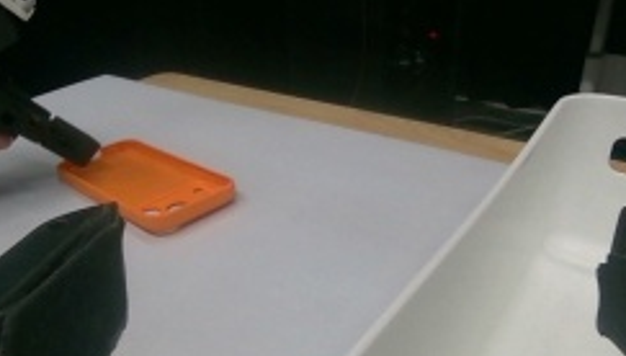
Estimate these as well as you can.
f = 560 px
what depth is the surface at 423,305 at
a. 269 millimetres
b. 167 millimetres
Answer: b.
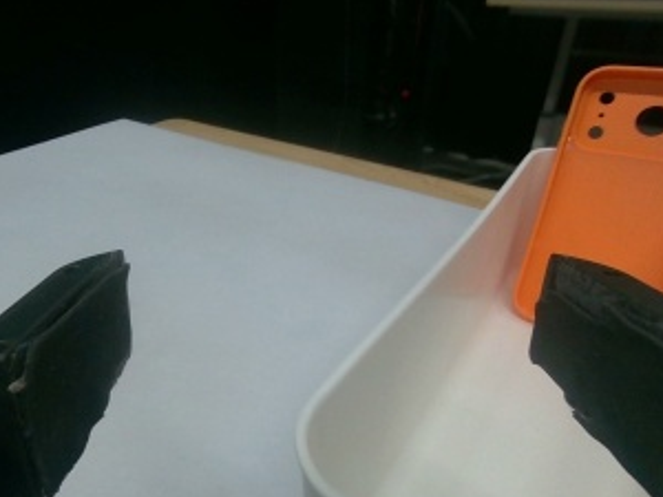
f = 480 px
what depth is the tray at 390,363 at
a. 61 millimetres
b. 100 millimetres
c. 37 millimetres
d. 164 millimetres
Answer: d.
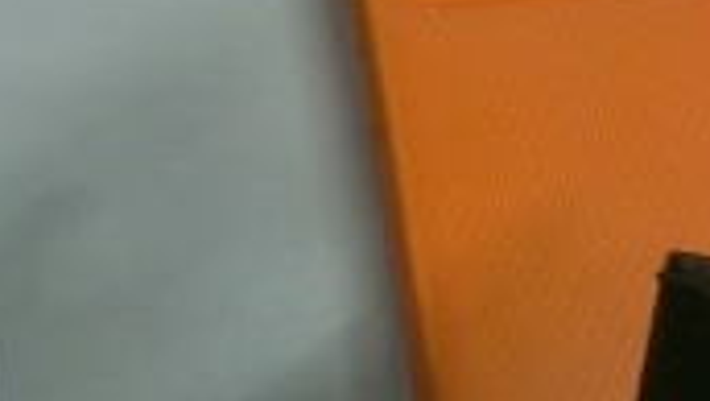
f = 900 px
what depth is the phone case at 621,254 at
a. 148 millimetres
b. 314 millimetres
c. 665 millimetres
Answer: a.
